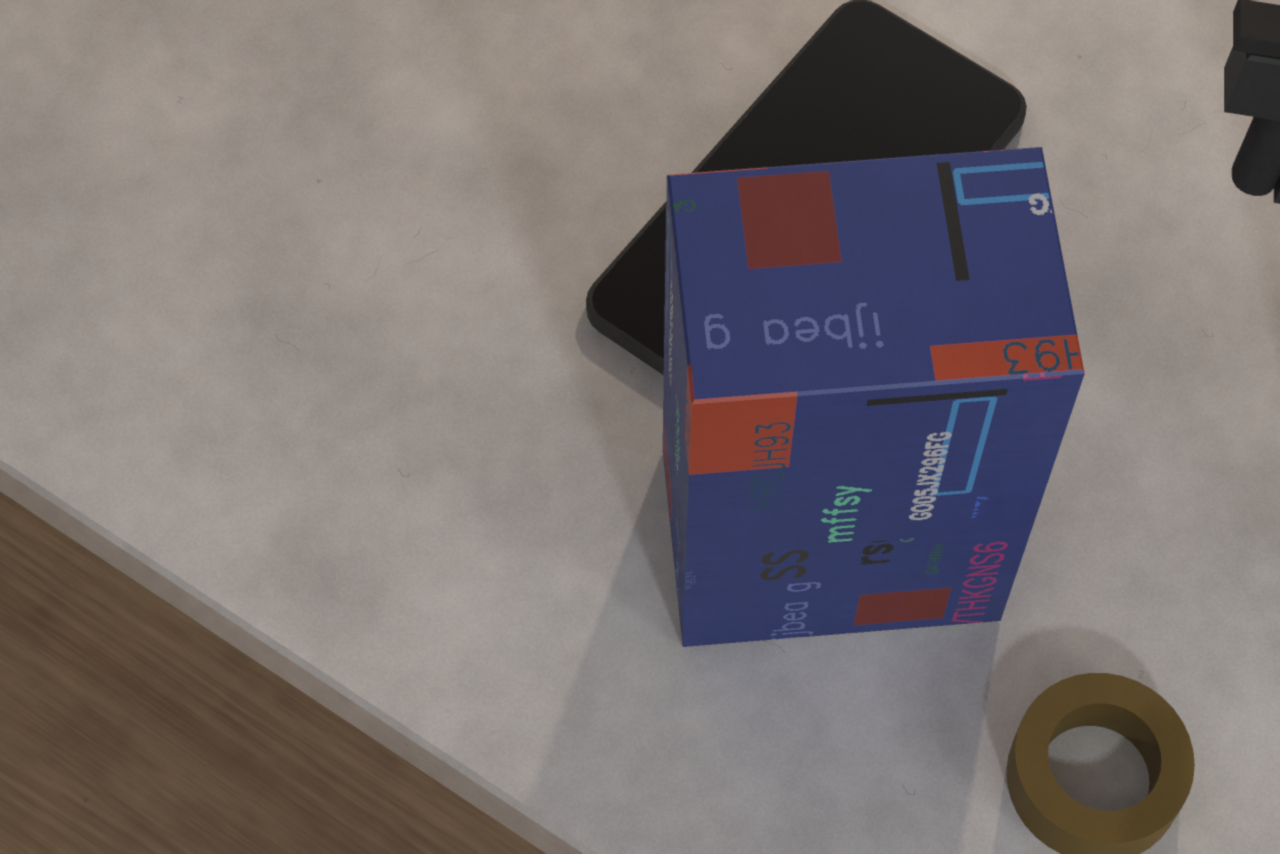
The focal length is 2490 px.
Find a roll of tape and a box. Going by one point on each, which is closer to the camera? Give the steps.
Roll of tape: pixel (1121, 716), depth ≈ 71.7 cm
Box: pixel (860, 390), depth ≈ 59.9 cm
Compare the depths: 59.9 < 71.7
Closer: box
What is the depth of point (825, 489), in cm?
64.7
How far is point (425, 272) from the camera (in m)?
0.80
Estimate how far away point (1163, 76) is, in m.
0.83
